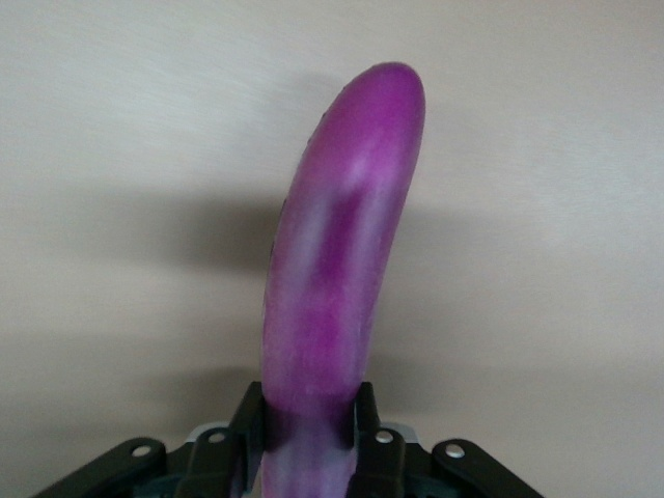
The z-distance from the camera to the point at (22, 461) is 173 millimeters.
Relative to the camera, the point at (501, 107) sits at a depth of 178 millimeters.
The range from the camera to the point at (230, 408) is 186 millimeters.
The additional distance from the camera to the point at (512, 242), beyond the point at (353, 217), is 72 millimeters.
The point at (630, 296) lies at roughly 213 millimeters from the camera.
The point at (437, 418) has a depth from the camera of 206 millimeters.
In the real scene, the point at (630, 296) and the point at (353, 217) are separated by 181 millimeters, point to point.
